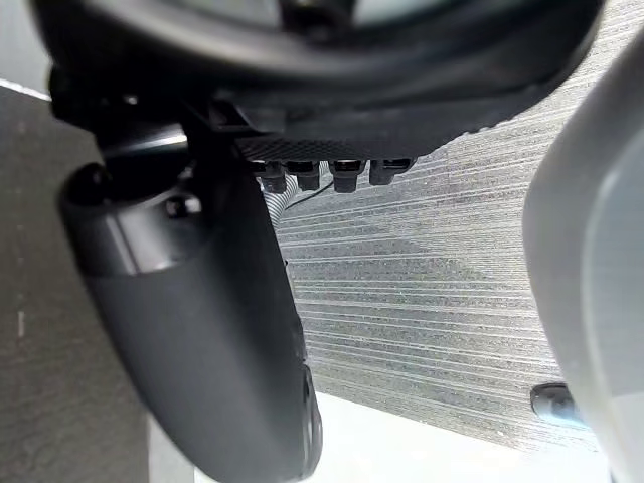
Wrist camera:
In camera coordinates, the spot at (466, 237) has a depth of 63.8 cm.
Relative to the camera, the spot at (284, 381) sits at a depth of 6.5 cm.
Looking at the spot at (73, 396) and the spot at (500, 196), the one further back is the spot at (500, 196).
Measured from the camera, the closer of the spot at (27, 420) and the spot at (341, 279) is the spot at (27, 420).
From the viewpoint of this photo, the spot at (311, 252) is 87.4 cm away.
